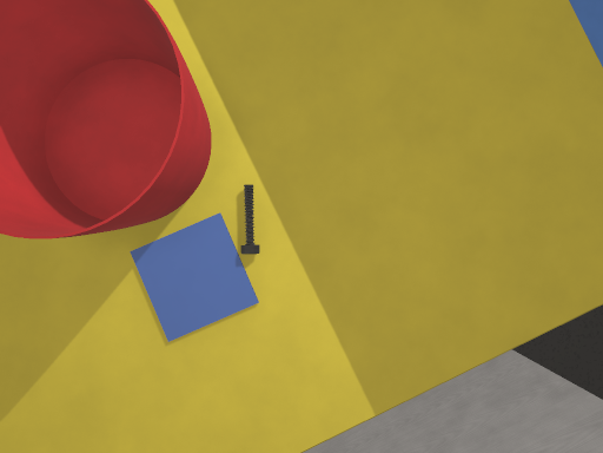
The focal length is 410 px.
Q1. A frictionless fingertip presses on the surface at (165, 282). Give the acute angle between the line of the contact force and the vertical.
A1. 0 deg

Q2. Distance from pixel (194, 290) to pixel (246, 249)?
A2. 2.6 inches

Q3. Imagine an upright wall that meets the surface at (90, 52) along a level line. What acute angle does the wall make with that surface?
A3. 6 deg

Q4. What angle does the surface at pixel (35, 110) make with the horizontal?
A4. 83 deg

